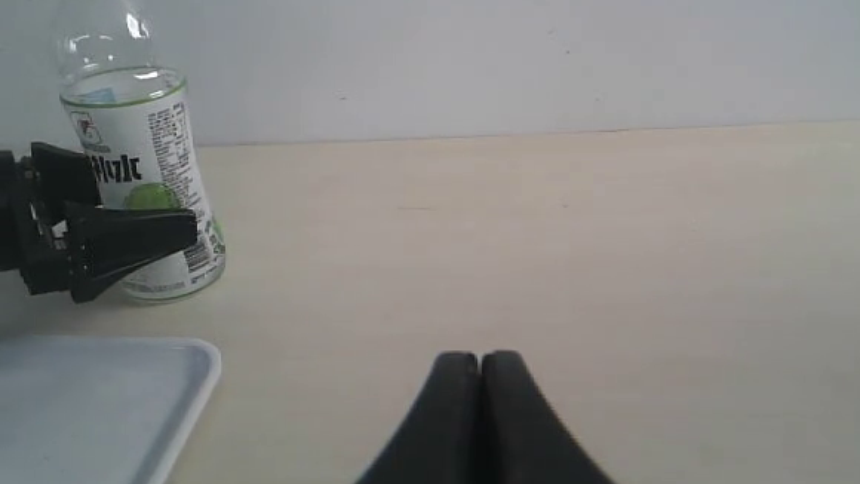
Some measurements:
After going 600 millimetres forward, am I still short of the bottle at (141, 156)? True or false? false
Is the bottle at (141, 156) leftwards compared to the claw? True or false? true
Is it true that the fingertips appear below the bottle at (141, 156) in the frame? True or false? true
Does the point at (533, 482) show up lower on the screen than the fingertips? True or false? true
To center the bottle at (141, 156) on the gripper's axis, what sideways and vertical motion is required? left: 186 millimetres, then down: 48 millimetres
